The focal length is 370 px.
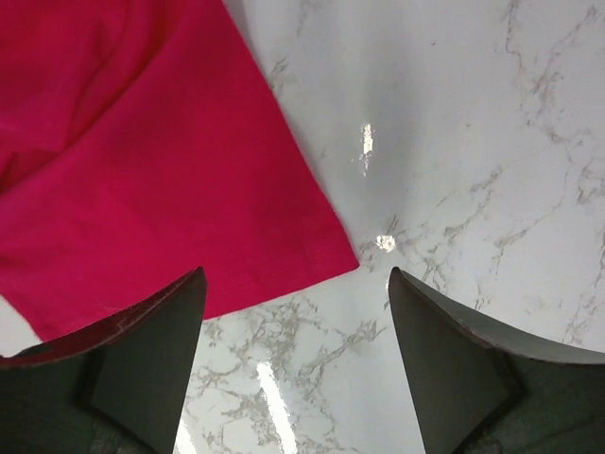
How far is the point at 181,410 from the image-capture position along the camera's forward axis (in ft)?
0.39

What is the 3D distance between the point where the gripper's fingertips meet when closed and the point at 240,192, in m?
0.06

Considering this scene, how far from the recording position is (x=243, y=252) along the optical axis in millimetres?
191

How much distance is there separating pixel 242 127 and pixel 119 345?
4.57 inches

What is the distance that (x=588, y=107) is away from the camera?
160mm

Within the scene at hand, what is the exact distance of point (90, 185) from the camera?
7.24 inches

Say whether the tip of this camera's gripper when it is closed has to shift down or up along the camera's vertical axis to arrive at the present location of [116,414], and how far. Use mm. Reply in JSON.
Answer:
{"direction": "down", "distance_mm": 19}

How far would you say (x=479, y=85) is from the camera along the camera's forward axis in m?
0.16

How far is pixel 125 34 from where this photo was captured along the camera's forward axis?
15.8 centimetres

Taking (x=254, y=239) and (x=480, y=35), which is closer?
(x=480, y=35)

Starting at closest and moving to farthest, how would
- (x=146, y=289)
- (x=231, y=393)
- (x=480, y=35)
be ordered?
(x=480, y=35)
(x=146, y=289)
(x=231, y=393)

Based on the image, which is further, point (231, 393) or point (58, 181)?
point (231, 393)

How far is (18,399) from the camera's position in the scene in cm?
5.2

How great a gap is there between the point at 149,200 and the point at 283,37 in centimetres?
10.0

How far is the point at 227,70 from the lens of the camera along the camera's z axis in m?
0.16

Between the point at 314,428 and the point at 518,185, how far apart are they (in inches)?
7.45

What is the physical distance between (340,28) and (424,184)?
0.261ft

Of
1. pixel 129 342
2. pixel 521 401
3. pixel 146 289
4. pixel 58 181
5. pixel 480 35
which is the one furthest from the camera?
pixel 146 289

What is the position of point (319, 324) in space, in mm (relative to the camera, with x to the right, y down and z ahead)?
(10, 55, 209)

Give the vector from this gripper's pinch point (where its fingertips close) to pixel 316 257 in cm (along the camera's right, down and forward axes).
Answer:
(1.0, -0.5, 4.2)

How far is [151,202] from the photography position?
0.607 ft

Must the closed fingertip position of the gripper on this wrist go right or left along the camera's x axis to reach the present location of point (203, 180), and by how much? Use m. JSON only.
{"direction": "left", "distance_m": 0.045}

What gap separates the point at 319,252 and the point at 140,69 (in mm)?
119

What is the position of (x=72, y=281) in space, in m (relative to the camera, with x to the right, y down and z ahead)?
(-0.130, 0.030, 0.208)

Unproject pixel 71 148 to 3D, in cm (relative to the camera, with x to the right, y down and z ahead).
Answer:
(-11.1, -3.8, 17.8)
